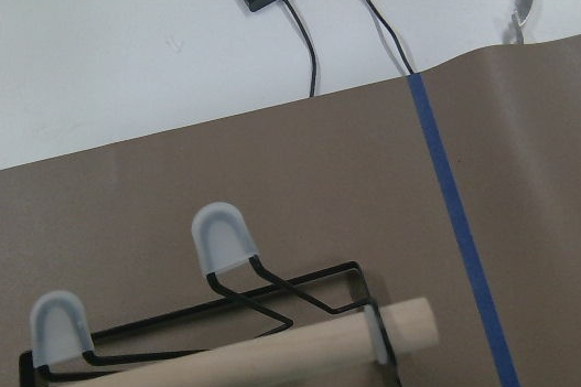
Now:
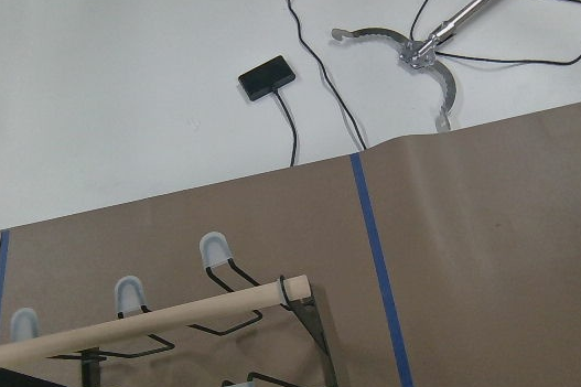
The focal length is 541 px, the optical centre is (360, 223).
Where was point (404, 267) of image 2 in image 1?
[500, 243]
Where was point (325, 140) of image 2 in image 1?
[356, 63]
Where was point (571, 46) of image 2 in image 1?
out of view
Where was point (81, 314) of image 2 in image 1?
[18, 318]
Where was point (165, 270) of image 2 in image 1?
[141, 251]
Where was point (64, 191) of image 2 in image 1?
[1, 136]
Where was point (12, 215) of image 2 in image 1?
out of view
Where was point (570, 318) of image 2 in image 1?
out of view
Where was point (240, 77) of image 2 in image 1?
out of view
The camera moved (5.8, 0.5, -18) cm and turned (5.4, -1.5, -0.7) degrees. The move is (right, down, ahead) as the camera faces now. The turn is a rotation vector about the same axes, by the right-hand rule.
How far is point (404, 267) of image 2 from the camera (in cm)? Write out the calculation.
Match in image 1: (500, 243)
Lens distortion: small
With the camera's turn undone = (500, 243) rotated by (-5.4, 1.5, 0.7) degrees = (516, 297)
Disparity in x = 516 - 404 = 112 px
Pixels from centre = 516 - 360 = 156 px
Depth = (focal length * move right - pixels from centre * move ahead) / disparity = (541 * 5.8 - 156 * (-18)) / 112 = (3137.8 - (-2808)) / 112 = 5945.8 / 112 = 53.1 cm
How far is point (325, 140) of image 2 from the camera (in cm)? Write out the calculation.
Match in image 1: (356, 63)
Lens distortion: small
With the camera's turn undone = (356, 63) rotated by (-5.4, 1.5, 0.7) degrees = (372, 117)
Disparity in x = 372 - 325 = 47 px
Pixels from centre = 372 - 360 = 12 px
Depth = (focal length * move right - pixels from centre * move ahead) / disparity = (541 * 5.8 - 12 * (-18)) / 47 = (3137.8 - (-216)) / 47 = 3353.8 / 47 = 71.4 cm
